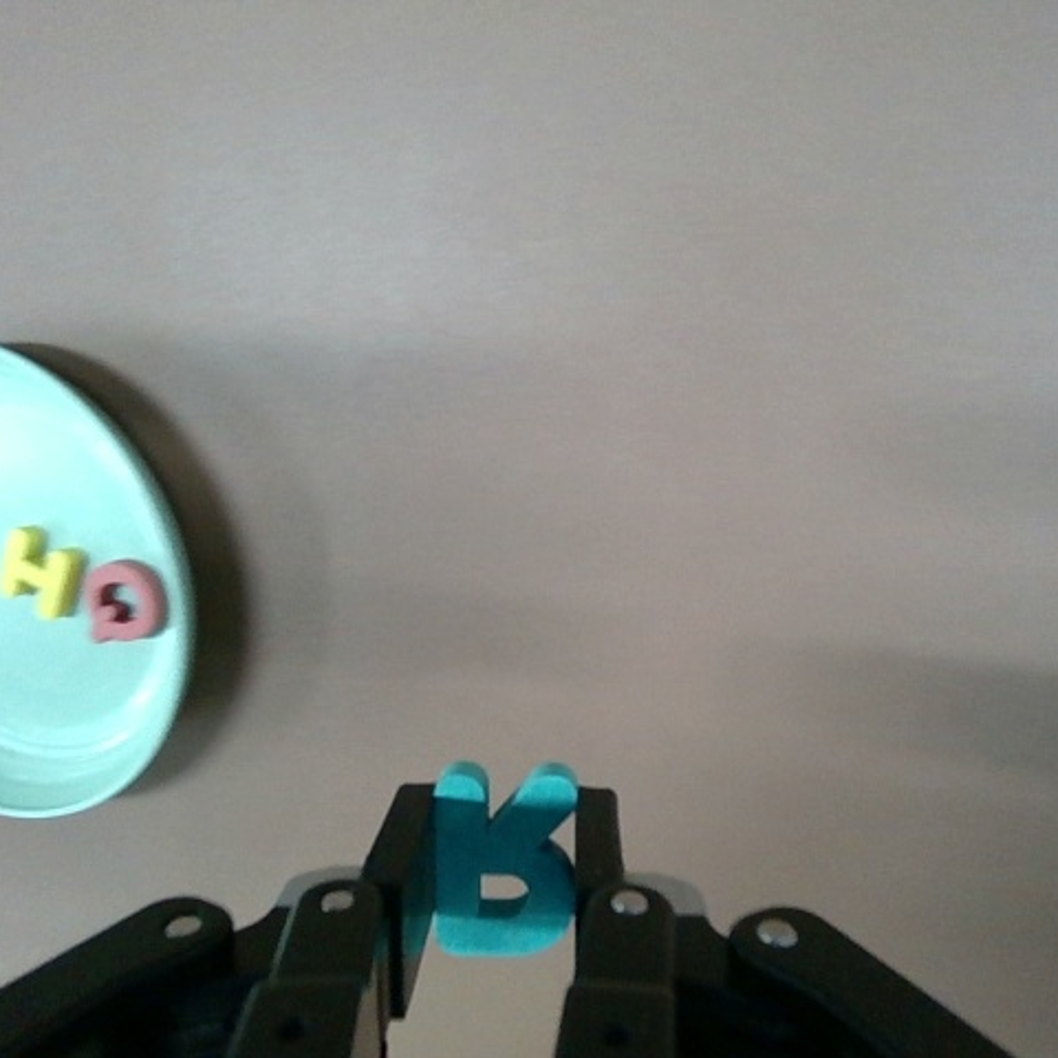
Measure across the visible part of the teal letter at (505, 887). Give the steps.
Actual size: about 2.7 cm
Edge pixels: (505, 803), (505, 955)
Size in pixels = 955 - 803 = 152 px
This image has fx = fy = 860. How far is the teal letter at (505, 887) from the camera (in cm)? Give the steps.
Distance from the camera = focal length * actual size / size in pixels = 860 * 2.7 / 152 = 15.3 cm
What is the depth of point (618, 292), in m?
0.276
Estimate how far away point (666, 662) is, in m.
0.299
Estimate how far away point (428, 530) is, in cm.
31.0
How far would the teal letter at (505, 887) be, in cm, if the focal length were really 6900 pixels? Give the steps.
Distance from the camera = focal length * actual size / size in pixels = 6900 * 2.7 / 152 = 122.6 cm
